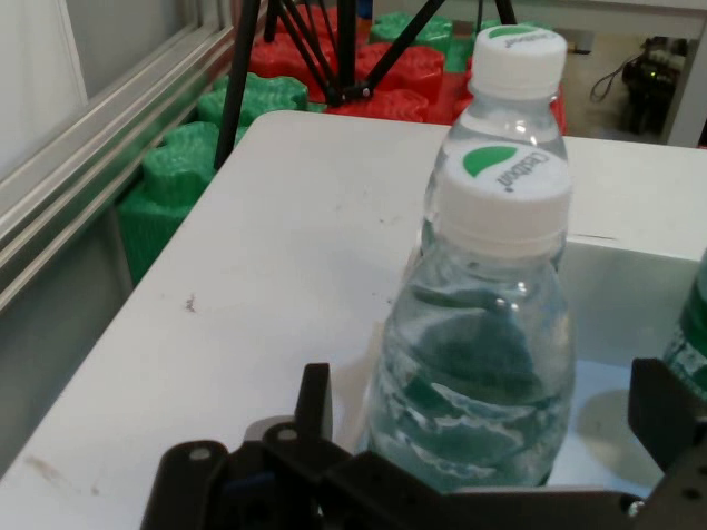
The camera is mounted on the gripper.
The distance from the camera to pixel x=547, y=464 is 20.0 centimetres.
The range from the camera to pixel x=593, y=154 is 59.3 centimetres.
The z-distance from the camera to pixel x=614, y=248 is 33.5 centimetres.
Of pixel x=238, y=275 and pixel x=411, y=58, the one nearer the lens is pixel x=238, y=275.
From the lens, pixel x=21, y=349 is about 67.0 centimetres away.
